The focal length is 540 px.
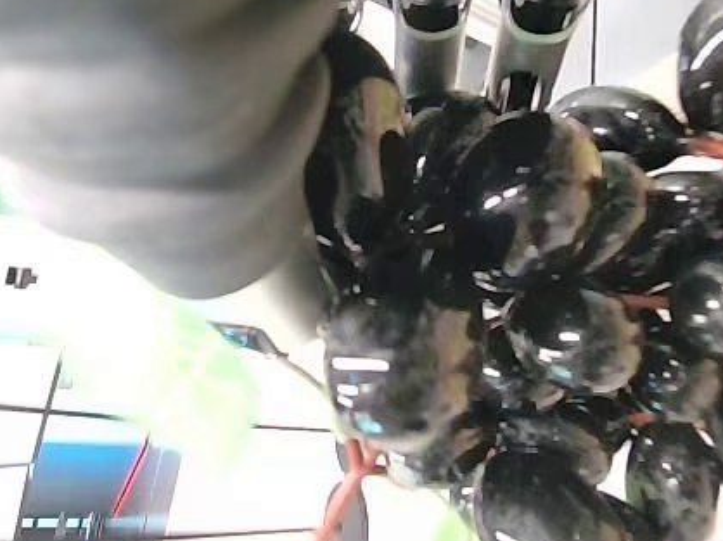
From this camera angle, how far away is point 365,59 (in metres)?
0.09

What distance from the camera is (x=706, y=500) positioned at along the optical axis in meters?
0.10

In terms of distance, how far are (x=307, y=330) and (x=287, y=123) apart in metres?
0.04

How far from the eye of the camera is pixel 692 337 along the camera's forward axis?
93 mm

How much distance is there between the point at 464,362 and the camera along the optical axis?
8.7cm

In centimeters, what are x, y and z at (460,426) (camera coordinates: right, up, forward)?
(1.7, -2.7, 9.7)

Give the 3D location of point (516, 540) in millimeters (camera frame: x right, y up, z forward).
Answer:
(25, -43, 89)

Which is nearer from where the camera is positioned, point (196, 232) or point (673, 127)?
point (196, 232)

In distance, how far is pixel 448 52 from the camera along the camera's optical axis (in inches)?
5.29

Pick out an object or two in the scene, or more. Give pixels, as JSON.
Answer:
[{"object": "glossy black grapes", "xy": [564, 320]}]

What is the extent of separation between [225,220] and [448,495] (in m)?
0.07

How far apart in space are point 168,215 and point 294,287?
0.03 metres

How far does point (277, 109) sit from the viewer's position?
0.06 metres

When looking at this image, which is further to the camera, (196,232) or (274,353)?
(274,353)

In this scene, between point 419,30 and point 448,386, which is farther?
point 419,30

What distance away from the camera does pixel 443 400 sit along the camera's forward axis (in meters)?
0.09

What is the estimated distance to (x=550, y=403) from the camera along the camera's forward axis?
9.9cm
